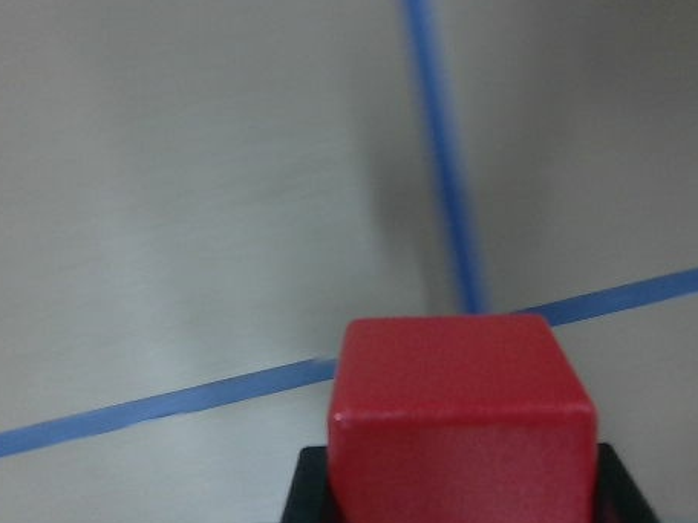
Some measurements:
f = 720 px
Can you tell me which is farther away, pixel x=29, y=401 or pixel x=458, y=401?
pixel x=29, y=401
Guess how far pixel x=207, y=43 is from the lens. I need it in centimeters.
27
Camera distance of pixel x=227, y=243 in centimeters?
29
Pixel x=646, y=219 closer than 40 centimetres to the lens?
yes
